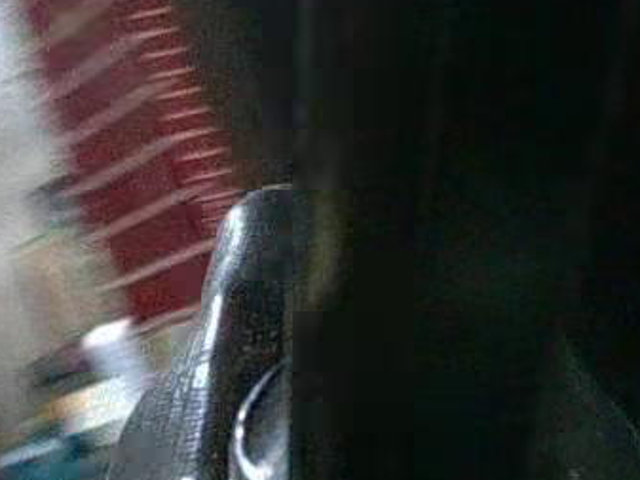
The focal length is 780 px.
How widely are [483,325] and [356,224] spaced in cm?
1.4

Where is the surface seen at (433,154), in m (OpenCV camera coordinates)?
(0.009, -0.007, 0.062)

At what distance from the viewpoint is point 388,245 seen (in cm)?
6.7

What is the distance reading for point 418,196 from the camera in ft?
0.21

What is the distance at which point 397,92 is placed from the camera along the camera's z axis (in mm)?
61

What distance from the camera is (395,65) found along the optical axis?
2.39 inches

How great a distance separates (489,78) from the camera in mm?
60

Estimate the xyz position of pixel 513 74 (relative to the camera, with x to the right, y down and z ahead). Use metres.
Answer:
(0.015, -0.013, 0.060)

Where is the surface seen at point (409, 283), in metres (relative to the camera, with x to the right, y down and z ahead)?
(0.008, 0.004, 0.067)

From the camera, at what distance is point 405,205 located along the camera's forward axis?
0.07 metres

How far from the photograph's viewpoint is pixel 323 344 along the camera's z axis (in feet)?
0.24

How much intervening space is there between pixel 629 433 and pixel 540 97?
0.132 ft

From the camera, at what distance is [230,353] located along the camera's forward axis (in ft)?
0.24

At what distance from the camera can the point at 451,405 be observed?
0.07 m
